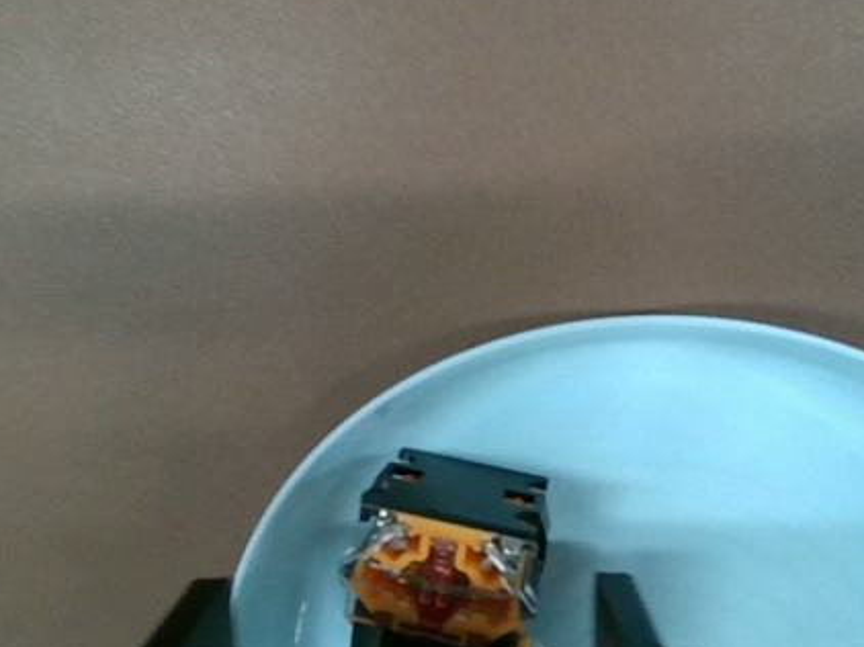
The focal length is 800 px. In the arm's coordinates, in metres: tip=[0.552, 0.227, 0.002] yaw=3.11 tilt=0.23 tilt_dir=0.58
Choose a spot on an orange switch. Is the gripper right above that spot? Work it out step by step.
Orange switch: at (443, 605)
Spot straight below the gripper: (415, 607)
Offset right in the image ~ 0.011 m
Offset up in the image ~ 0.013 m
Image right, in the arm's axes = (cos(yaw), sin(yaw)) = (cos(3.11), sin(3.11)) = (-1.000, 0.032)
Image up, in the arm's axes = (-sin(yaw), cos(yaw)) = (-0.032, -1.000)
Move = offset right * image right + offset up * image up = 0.011 * (-1.000, 0.032) + 0.013 * (-0.032, -1.000) = (-0.011, -0.013) m
Goal = tip + move = (0.552, 0.227) + (-0.011, -0.013) = (0.541, 0.214) m
Distance to move = sqrt((-0.011)**2 + (-0.013)**2) = 0.017 m
Lined up (within 0.02 m)? 0.017 < 0.02, so yes
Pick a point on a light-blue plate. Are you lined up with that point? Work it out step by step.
Light-blue plate: at (826, 484)
Spot straight below the gripper: (415, 607)
Offset right in the image ~ 0.080 m
Offset up in the image ~ 0.029 m
Image right, in the arm's axes = (cos(yaw), sin(yaw)) = (cos(3.11), sin(3.11)) = (-1.000, 0.032)
Image up, in the arm's axes = (-sin(yaw), cos(yaw)) = (-0.032, -1.000)
Move = offset right * image right + offset up * image up = 0.080 * (-1.000, 0.032) + 0.029 * (-0.032, -1.000) = (-0.081, -0.026) m
Goal = tip + move = (0.552, 0.227) + (-0.081, -0.026) = (0.471, 0.201) m
Distance to move = sqrt((-0.081)**2 + (-0.026)**2) = 0.085 m
Lined up (within 0.02 m)? 0.085 >= 0.02, so no
